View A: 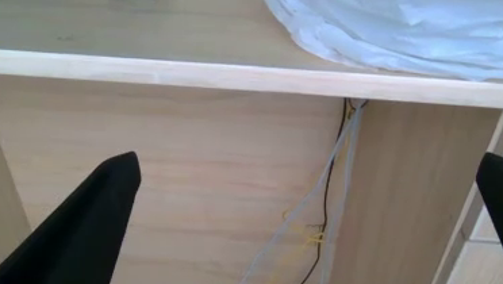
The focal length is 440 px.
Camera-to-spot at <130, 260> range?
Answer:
1.080 m
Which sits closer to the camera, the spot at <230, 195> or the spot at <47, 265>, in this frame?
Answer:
The spot at <47, 265>
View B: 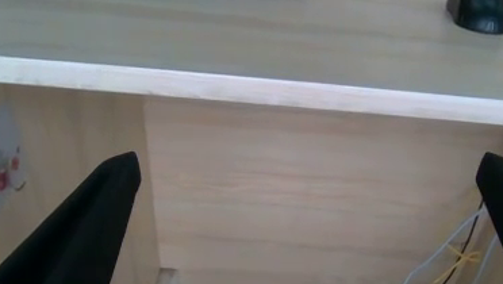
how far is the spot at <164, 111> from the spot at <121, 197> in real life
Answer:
0.685 m
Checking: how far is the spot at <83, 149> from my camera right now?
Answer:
0.541 m
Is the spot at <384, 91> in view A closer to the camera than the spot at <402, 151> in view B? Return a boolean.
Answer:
True
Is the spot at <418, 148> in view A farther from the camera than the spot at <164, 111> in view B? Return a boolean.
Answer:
False
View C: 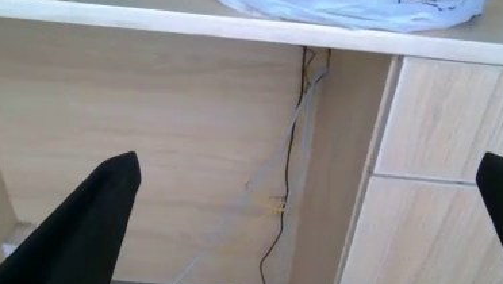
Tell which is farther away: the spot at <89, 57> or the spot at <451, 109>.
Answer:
The spot at <89, 57>
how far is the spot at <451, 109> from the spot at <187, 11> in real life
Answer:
0.251 m
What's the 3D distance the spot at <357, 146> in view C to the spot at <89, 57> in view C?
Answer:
0.608 m
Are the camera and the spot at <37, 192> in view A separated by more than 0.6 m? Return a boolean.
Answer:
True
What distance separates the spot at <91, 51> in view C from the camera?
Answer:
0.876 m
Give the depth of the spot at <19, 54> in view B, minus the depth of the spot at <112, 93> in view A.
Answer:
-0.550 m
